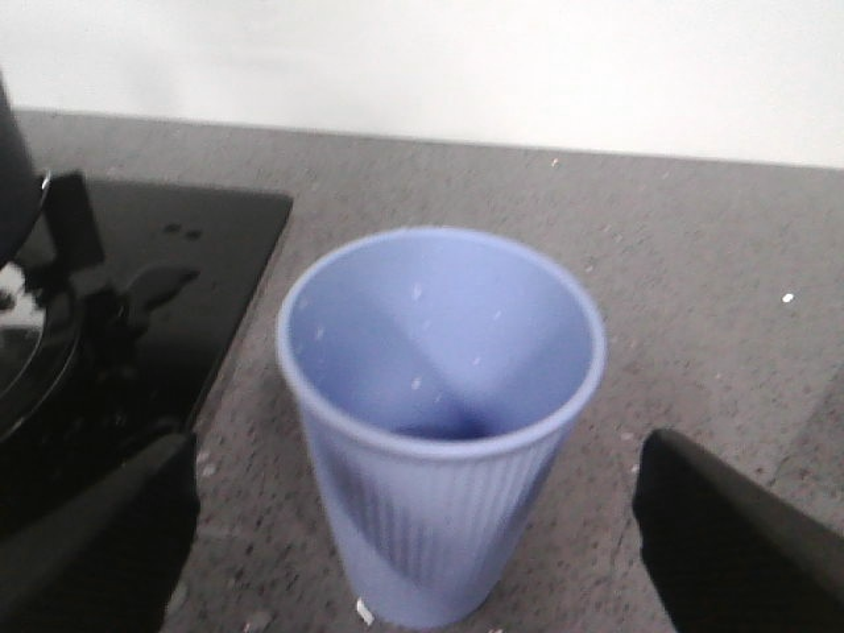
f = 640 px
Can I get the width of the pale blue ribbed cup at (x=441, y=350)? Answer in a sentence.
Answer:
I'd put it at 76 mm.
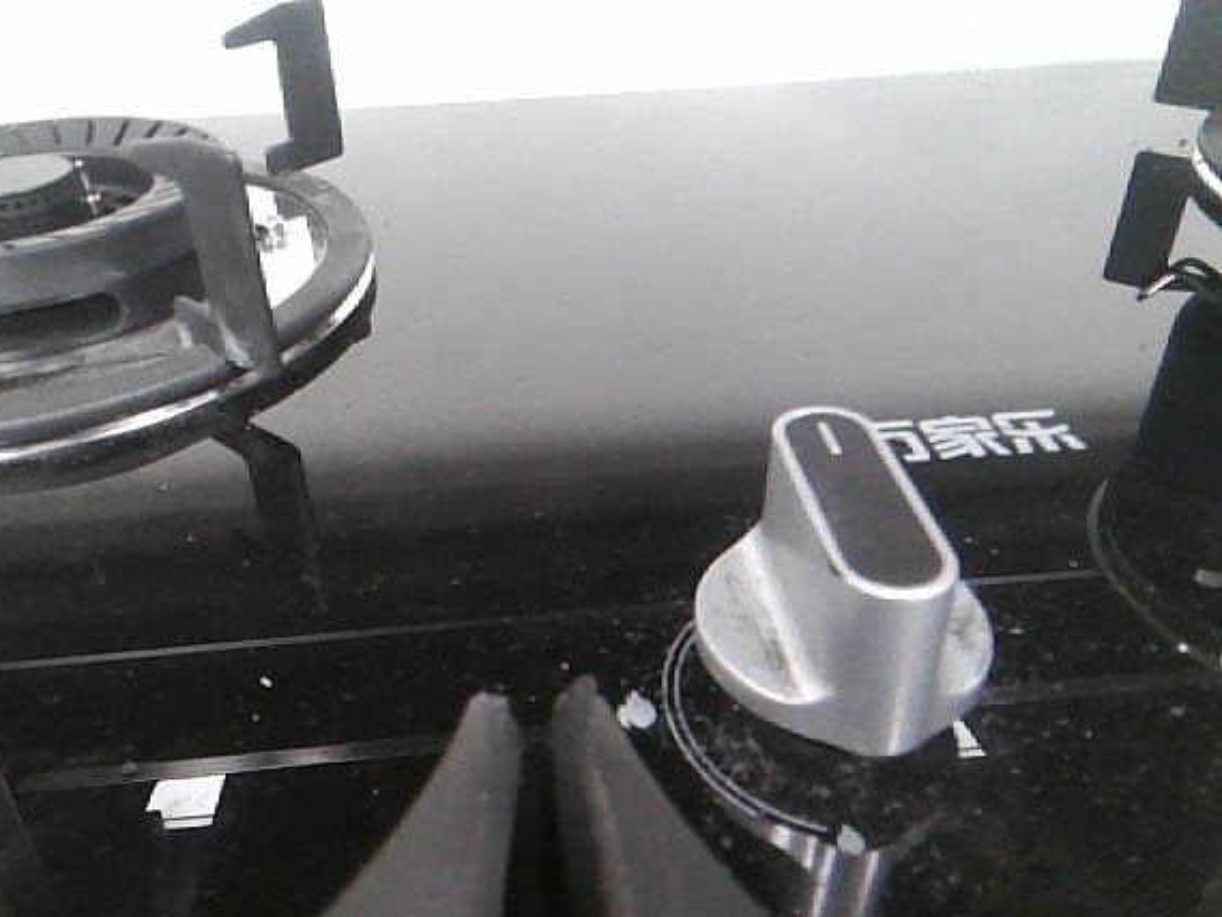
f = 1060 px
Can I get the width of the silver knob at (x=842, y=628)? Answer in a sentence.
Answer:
I'd put it at 39 mm.
